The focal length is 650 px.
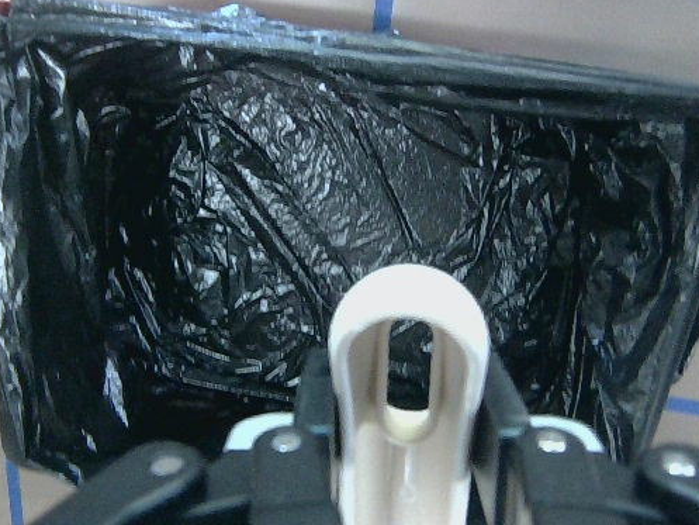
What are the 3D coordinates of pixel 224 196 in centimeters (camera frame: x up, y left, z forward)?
(3.8, 7.2, 37.3)

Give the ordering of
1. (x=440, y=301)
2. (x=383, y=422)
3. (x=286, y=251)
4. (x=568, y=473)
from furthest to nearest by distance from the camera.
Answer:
(x=286, y=251) → (x=383, y=422) → (x=440, y=301) → (x=568, y=473)

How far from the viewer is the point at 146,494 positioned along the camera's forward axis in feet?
0.310

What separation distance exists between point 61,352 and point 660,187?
320mm

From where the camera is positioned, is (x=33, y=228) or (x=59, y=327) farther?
(x=59, y=327)

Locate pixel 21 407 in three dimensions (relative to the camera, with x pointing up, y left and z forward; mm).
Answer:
(-78, 175, 351)

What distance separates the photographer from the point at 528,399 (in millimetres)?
378

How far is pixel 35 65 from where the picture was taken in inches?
11.86

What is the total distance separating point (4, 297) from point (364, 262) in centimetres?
19.0

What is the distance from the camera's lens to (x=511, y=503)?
0.367 feet

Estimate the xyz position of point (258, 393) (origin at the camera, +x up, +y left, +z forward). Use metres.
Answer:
(-0.083, 0.058, 0.416)

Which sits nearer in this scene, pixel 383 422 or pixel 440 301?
pixel 440 301

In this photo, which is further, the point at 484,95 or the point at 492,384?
the point at 484,95

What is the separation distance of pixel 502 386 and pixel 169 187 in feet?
0.930

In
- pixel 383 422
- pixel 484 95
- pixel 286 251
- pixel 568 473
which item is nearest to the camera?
pixel 568 473

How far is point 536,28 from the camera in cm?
34.5

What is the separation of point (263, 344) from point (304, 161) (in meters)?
0.120

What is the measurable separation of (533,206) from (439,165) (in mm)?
55

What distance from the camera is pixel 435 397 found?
14.7cm

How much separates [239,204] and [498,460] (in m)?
0.279

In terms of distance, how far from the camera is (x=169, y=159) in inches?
14.64

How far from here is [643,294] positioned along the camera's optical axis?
1.018 feet

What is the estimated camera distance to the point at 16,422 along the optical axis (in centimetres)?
35.3
